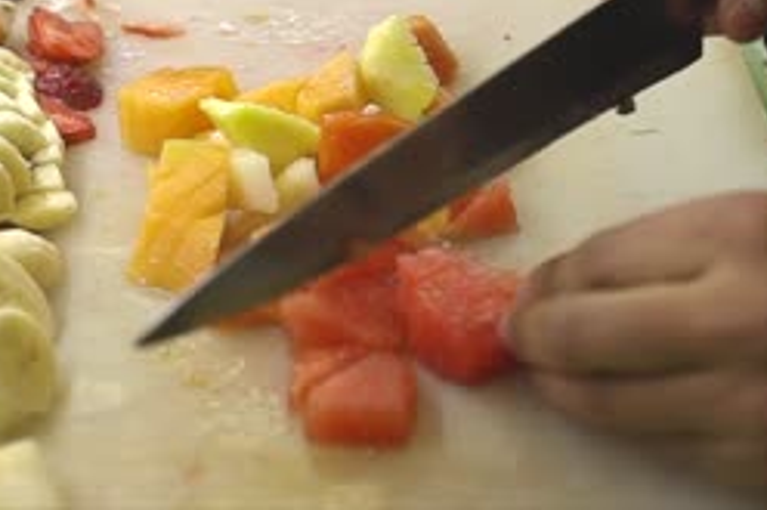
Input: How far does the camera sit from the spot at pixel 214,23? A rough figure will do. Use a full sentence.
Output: From where the picture was taken, the spot at pixel 214,23 is about 0.80 m away.
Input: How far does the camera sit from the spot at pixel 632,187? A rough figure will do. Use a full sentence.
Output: From where the picture was taken, the spot at pixel 632,187 is about 0.73 m away.
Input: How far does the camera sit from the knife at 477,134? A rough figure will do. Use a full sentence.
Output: From where the picture was taken, the knife at 477,134 is about 0.66 m away.
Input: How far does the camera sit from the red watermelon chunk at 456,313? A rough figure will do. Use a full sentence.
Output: From where the picture was taken, the red watermelon chunk at 456,313 is about 0.67 m away.
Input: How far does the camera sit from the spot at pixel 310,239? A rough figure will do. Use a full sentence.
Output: From where the picture was taken, the spot at pixel 310,239 is about 0.64 m away.
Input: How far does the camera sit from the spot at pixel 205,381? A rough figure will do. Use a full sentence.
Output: From where the picture was taken, the spot at pixel 205,381 is about 0.67 m away.
